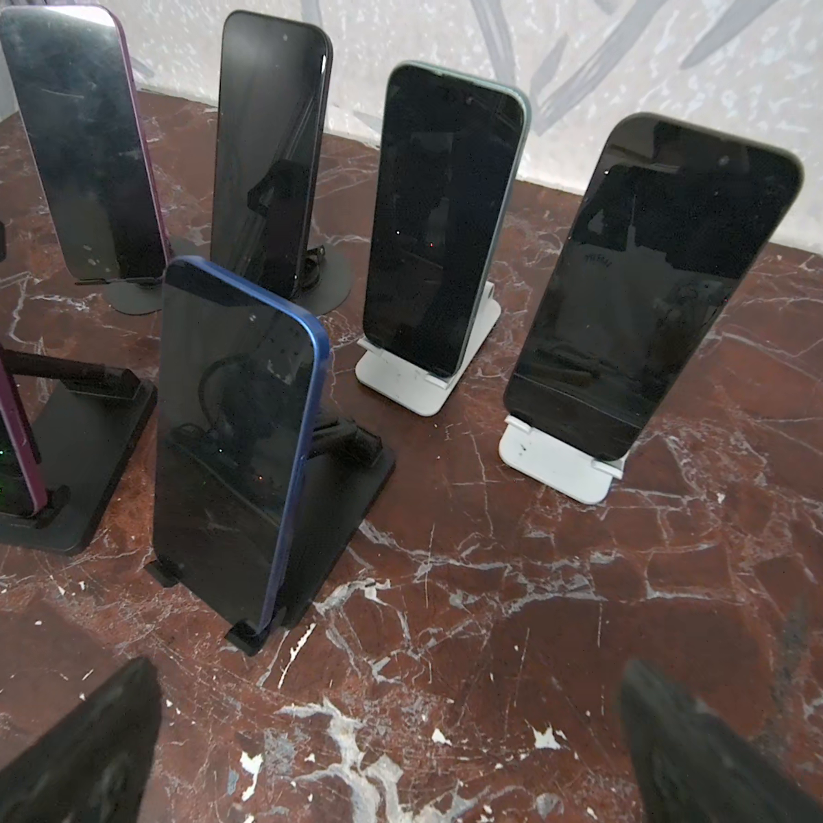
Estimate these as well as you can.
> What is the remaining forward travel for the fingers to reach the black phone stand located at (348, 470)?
0.179 meters.
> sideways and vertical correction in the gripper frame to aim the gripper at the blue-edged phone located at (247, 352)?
Left by 0.050 meters, up by 0.034 meters.
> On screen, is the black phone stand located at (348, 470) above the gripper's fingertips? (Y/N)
Y.
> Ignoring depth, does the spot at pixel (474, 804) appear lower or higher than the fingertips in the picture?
Lower.
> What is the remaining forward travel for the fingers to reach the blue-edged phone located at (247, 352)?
0.091 meters.
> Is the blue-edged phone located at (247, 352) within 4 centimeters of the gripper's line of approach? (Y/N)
N.
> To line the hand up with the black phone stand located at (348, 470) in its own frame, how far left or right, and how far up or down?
Left by 0.026 meters, down by 0.068 meters.
